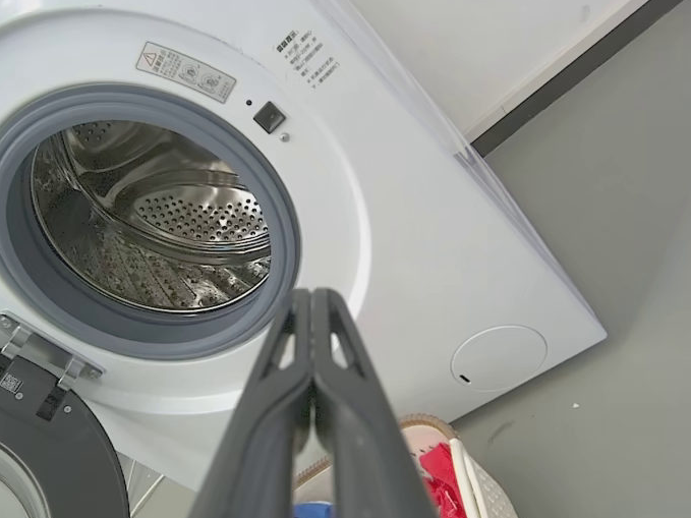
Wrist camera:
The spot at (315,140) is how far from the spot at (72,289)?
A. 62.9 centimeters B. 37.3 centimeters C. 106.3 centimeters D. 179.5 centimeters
B.
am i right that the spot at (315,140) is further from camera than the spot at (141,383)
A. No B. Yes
A.
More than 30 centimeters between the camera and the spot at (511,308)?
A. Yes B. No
A.
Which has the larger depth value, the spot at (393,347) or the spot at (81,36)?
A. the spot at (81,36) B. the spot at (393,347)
B.
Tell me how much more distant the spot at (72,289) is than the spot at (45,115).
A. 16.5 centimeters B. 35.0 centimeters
A.
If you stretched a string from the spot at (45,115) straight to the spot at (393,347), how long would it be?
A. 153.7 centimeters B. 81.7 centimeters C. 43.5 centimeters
C.
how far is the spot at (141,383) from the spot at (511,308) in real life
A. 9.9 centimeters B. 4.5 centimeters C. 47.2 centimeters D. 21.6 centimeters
C.
